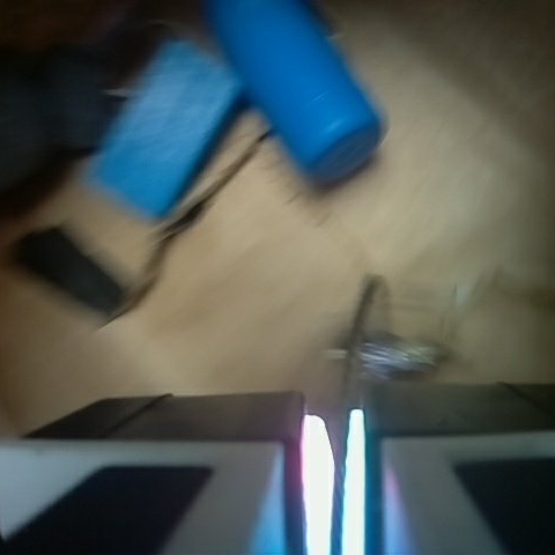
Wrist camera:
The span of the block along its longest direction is 6.2 centimetres.
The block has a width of 3.4 centimetres.
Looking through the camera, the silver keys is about 15.4 centimetres away.
